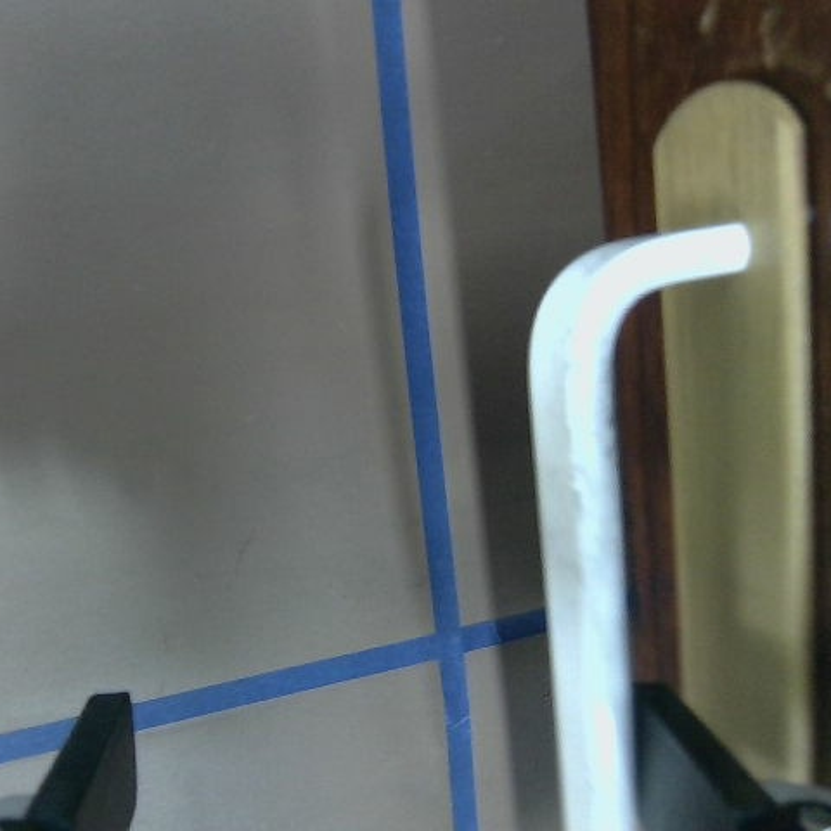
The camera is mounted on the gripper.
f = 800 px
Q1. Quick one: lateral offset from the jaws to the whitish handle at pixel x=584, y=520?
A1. Right 0.033 m.

